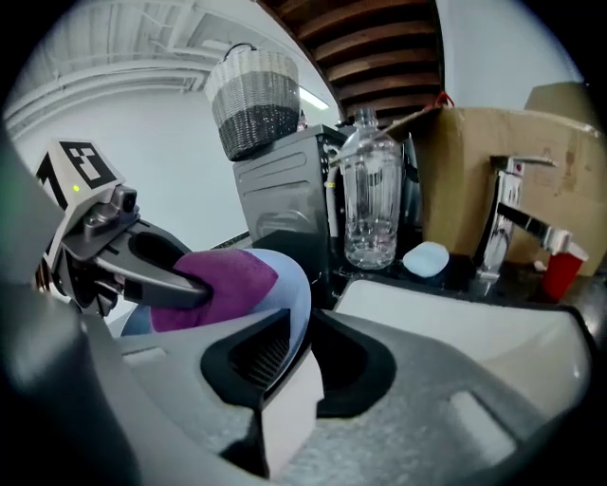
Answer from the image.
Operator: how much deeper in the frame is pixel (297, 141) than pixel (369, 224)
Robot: It's 22 centimeters farther away.
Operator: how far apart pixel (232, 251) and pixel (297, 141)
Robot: It's about 43 centimeters.
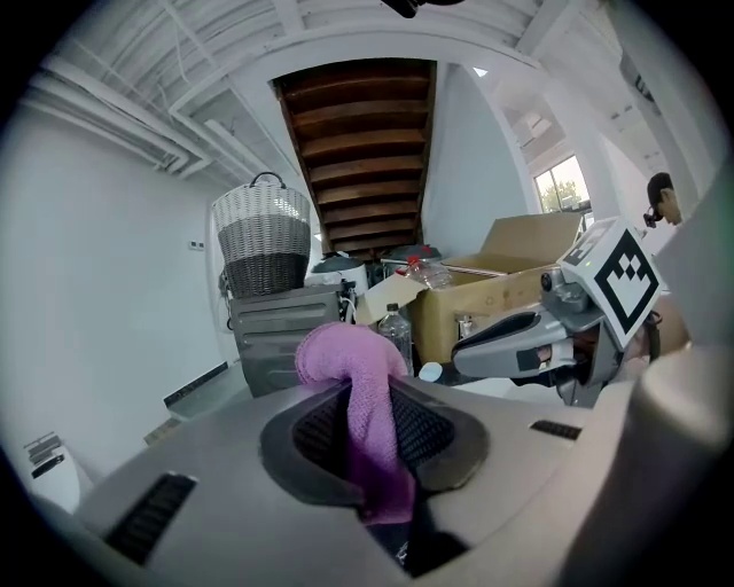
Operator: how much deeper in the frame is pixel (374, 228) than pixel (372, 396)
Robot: It's 215 centimeters farther away.
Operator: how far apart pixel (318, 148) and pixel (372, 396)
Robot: It's about 190 centimeters.
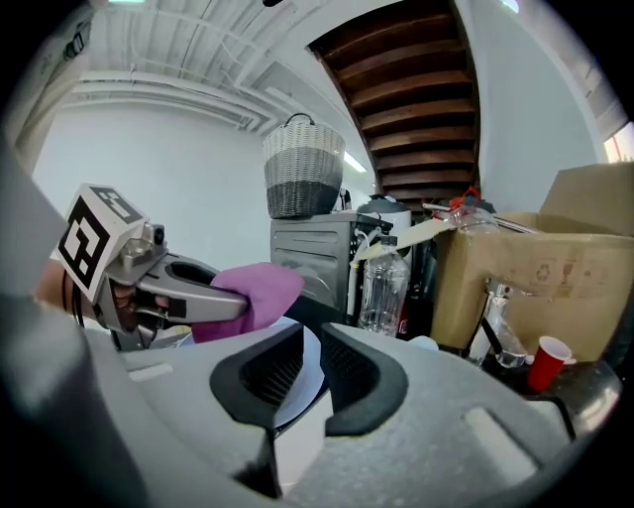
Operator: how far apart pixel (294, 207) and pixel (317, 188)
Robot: It's about 13 centimeters.
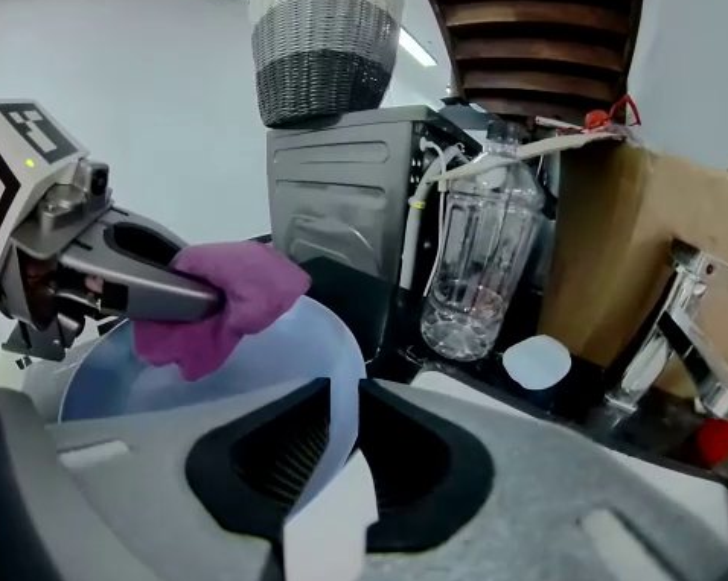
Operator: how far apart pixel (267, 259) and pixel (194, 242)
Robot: It's about 189 centimeters.
